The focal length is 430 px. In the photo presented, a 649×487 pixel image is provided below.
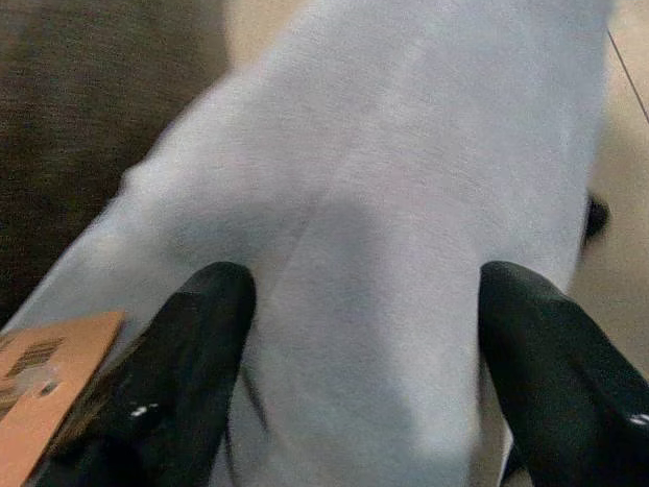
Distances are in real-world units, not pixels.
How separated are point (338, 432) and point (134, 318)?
0.060 m

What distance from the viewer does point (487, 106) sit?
0.352 feet

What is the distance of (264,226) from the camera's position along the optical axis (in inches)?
3.84

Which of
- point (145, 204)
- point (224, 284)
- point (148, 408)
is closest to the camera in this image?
point (148, 408)

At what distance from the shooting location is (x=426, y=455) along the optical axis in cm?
7.7

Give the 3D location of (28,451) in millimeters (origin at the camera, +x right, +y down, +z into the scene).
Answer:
(-49, 34, 70)

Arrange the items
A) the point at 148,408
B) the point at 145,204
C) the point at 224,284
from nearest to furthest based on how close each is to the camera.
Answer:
the point at 148,408, the point at 224,284, the point at 145,204

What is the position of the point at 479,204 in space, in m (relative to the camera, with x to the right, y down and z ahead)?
(0.035, -0.009, 0.096)

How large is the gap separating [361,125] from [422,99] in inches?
0.66

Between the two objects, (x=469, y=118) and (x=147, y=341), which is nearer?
(x=147, y=341)

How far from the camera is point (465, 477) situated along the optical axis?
82 mm

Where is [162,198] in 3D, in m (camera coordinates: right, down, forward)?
(-0.040, -0.011, 0.105)

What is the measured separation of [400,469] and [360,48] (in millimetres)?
95

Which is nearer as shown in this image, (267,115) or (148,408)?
(148,408)

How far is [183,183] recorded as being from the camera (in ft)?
0.339

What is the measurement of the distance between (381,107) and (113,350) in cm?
8.4

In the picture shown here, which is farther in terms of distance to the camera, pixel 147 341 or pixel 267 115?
pixel 267 115

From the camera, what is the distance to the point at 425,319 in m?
0.080

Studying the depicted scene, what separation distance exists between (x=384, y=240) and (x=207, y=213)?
0.044 metres

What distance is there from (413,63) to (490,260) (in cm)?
5.2

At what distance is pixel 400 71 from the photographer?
0.105 m

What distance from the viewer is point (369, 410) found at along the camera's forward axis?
7.6 cm

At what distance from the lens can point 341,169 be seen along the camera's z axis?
0.312ft
